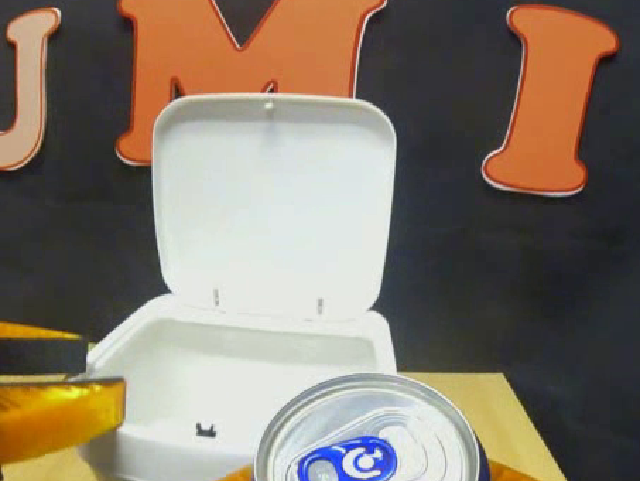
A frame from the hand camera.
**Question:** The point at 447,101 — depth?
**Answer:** Roughly 53.0 cm.

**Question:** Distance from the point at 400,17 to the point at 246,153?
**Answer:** Roughly 31.9 cm.

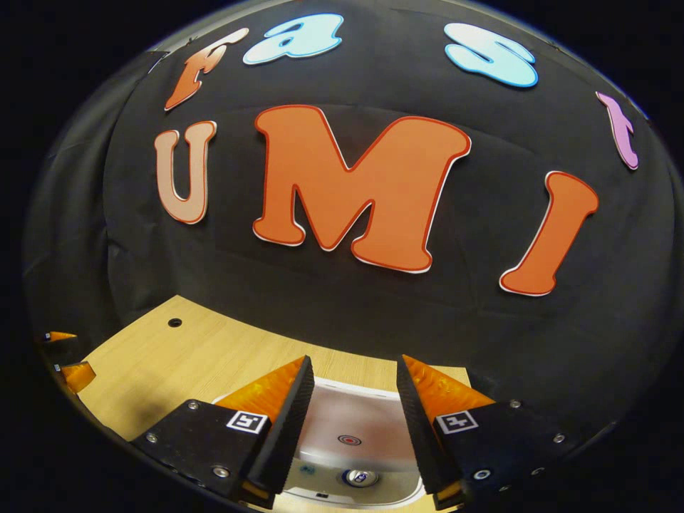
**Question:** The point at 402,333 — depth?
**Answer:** Roughly 49.6 cm.

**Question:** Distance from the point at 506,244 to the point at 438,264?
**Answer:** Roughly 13.7 cm.

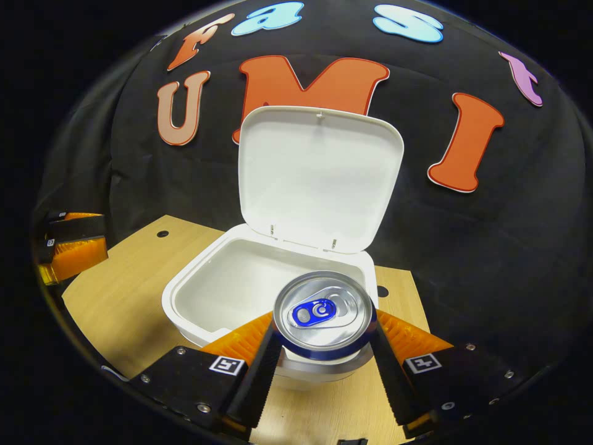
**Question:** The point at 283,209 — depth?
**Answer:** Roughly 25.7 cm.

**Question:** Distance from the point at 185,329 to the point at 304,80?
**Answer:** Roughly 51.8 cm.

